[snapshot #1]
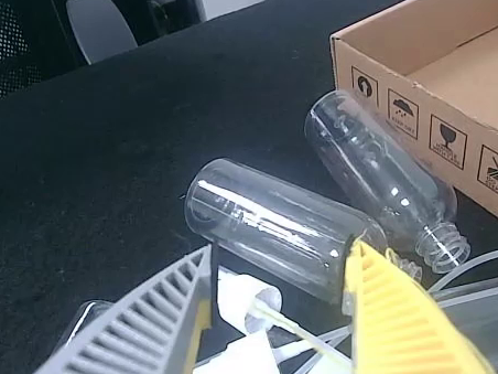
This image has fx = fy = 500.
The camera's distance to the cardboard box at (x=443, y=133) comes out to 28 cm.
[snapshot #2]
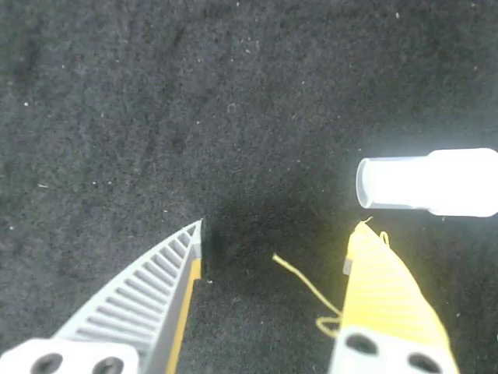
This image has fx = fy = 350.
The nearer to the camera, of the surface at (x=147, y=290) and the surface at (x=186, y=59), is the surface at (x=147, y=290).
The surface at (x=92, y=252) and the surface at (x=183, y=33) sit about 9 cm from each other.
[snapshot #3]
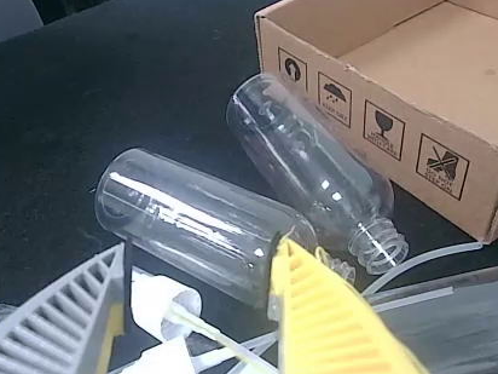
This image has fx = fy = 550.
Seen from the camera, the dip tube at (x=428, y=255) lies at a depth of 26 cm.
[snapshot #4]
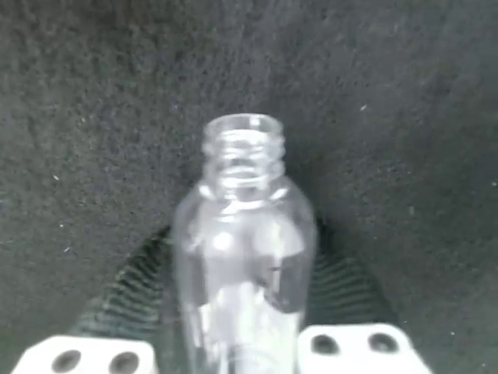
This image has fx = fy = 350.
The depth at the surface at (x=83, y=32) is 10 cm.
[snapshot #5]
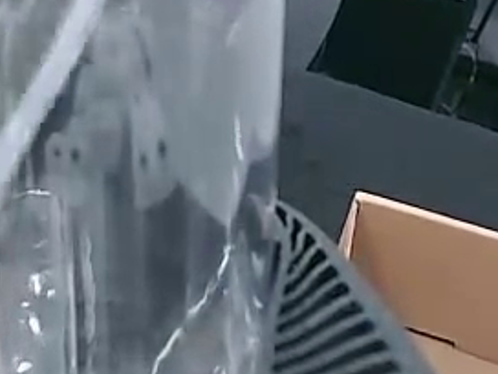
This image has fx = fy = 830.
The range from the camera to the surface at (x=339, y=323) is 13 cm.
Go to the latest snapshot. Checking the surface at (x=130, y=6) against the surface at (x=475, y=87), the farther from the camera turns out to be the surface at (x=475, y=87).
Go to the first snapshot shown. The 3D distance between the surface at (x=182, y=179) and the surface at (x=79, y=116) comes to 14 cm.
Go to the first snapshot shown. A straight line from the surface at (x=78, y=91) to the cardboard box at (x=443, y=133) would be 32 cm long.
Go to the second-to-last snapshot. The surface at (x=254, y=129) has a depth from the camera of 10 cm.
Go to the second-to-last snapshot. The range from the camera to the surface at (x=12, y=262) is 14 cm.
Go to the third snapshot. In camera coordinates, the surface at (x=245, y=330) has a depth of 24 cm.
